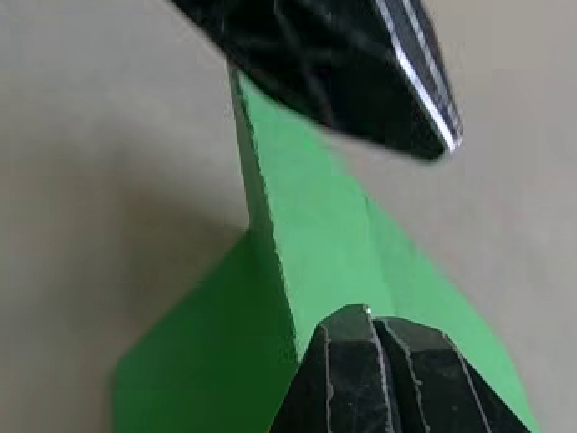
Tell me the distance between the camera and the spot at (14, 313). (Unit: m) 0.14
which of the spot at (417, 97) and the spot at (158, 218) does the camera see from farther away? spot at (158, 218)
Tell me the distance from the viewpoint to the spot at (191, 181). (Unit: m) 0.18
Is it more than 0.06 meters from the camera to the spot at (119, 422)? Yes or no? yes
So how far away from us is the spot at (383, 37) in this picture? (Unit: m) 0.08
